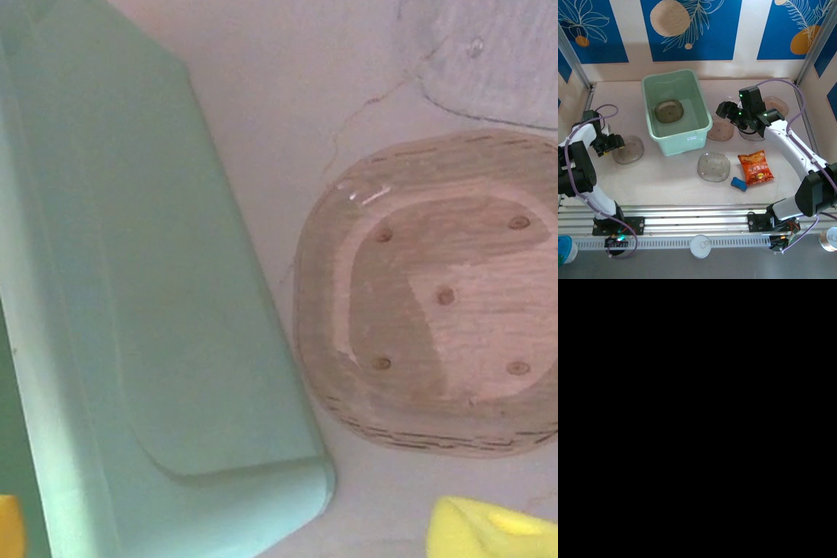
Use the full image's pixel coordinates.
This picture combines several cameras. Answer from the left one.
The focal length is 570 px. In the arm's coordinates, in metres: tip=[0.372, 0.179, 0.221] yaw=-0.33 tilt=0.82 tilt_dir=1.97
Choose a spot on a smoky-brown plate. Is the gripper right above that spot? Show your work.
Smoky-brown plate: at (462, 299)
Spot straight below the gripper: (486, 437)
Gap right in the image ≈ -0.008 m
Gap up in the image ≈ 0.064 m
Image right, in the arm's axes = (cos(yaw), sin(yaw)) = (cos(-0.33), sin(-0.33)) = (0.946, -0.324)
Image up, in the arm's axes = (-sin(yaw), cos(yaw)) = (0.324, 0.946)
Move = gap right × image right + gap up × image up = -0.008 × (0.946, -0.324) + 0.064 × (0.324, 0.946) = (0.013, 0.063) m
Goal = tip + move = (0.372, 0.179) + (0.013, 0.063) = (0.385, 0.242) m
Distance to move = √(0.013² + 0.063²) = 0.064 m
Lined up (within 0.02 m)? 0.064 ≥ 0.02, so no
